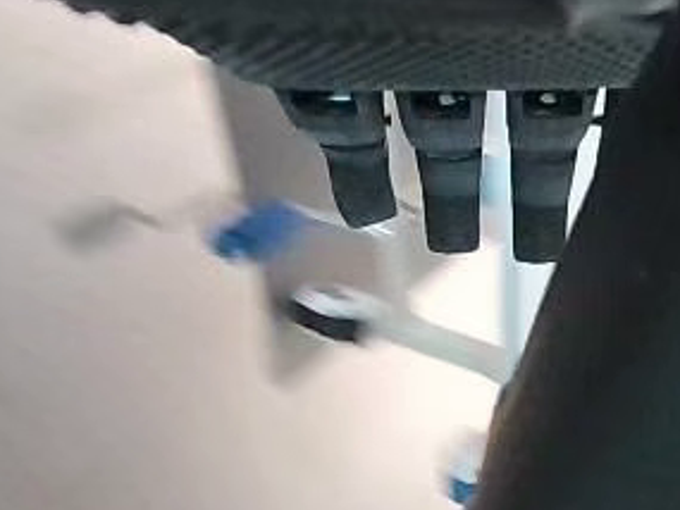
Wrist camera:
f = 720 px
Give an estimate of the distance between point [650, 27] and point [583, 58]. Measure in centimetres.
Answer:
0.9 centimeters
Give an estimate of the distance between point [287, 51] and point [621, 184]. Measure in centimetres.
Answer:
3.5 centimeters
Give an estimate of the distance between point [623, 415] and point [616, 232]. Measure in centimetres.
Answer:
1.4 centimeters
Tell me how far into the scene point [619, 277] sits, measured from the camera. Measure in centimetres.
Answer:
4.9 centimeters
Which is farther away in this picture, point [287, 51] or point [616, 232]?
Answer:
point [287, 51]
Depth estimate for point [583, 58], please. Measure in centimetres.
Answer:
6.3 centimeters
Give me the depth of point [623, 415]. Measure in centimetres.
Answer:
4.9 centimeters
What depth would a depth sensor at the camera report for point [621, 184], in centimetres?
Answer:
5.0 centimeters
